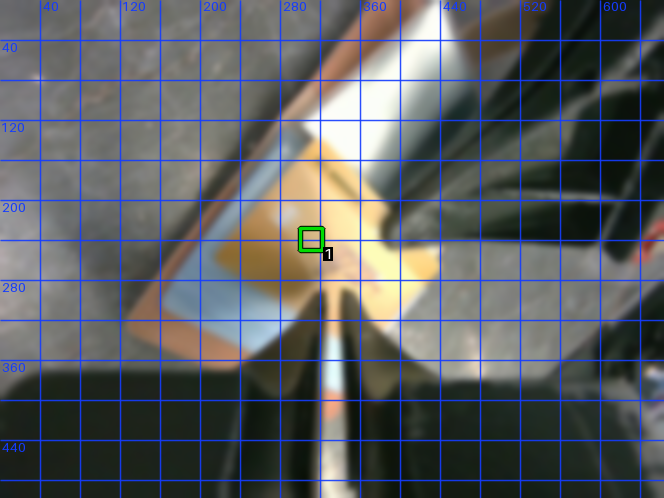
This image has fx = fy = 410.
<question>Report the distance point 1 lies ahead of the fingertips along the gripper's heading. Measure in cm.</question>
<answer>approx. 1.8 centimeters</answer>
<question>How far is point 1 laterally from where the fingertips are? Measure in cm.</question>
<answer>0.8 centimeters left</answer>
